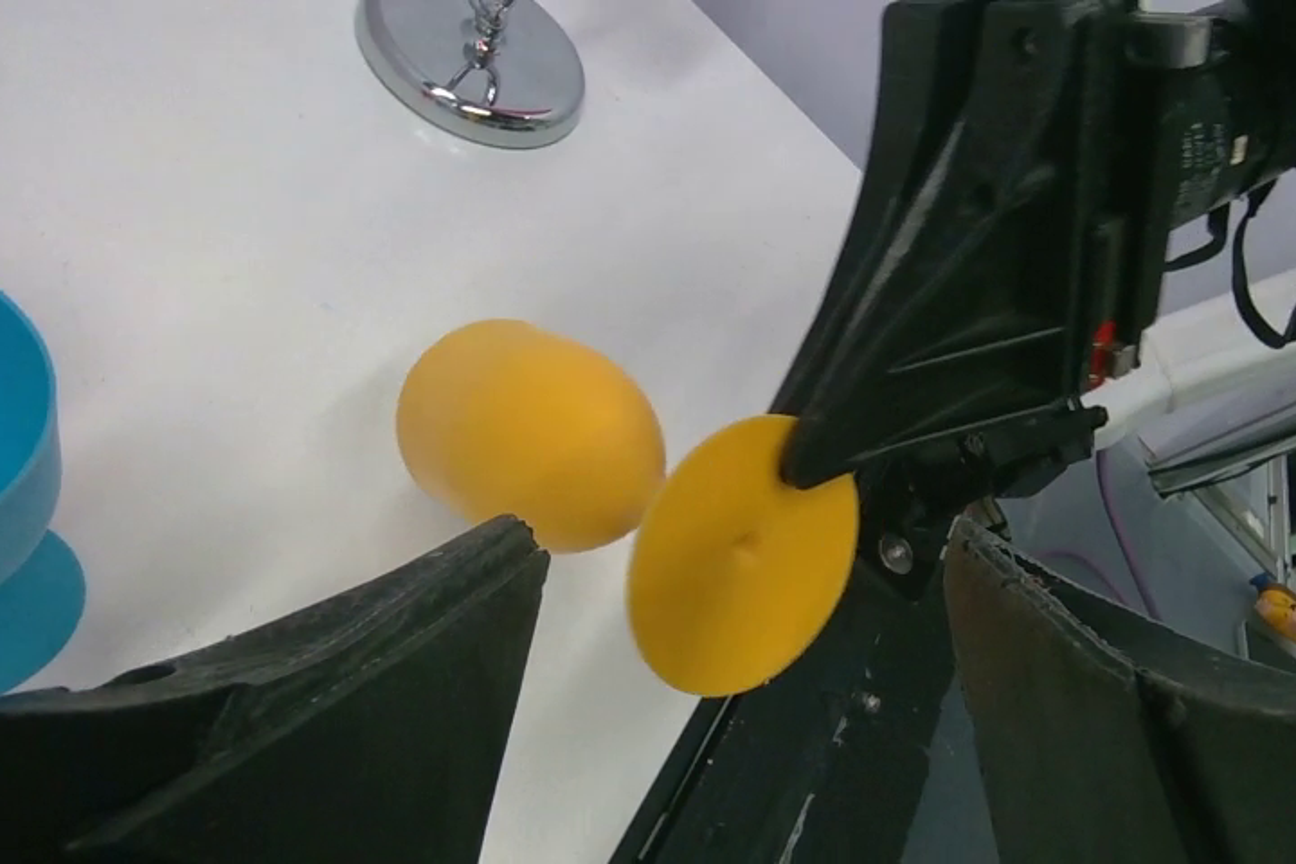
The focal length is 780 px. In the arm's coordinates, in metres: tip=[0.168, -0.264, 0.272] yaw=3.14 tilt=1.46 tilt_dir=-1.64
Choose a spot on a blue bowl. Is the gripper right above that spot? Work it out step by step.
Blue bowl: pixel (38, 634)
Where the gripper would land: (644, 593)
Gap right in the image ≈ -0.144 m
Gap up in the image ≈ 0.022 m (measured in the arm's xy plane; from this camera angle, the point appears below the landing spot)
Image right, in the arm's axes = (cos(yaw), sin(yaw)) = (cos(3.14), sin(3.14)) = (-1.000, 0.002)
Image up, in the arm's axes = (-sin(yaw), cos(yaw)) = (-0.002, -1.000)
Move = gap right · image right + gap up · image up = -0.144 · (-1.000, 0.002) + 0.022 · (-0.002, -1.000) = (0.144, -0.022) m
Target = tip + move = (0.168, -0.264) + (0.144, -0.022) = (0.312, -0.286) m
Length of the move = √(0.144² + (-0.022)²) = 0.146 m
Lined up (within 0.02 m)? 0.146 ≥ 0.02, so no
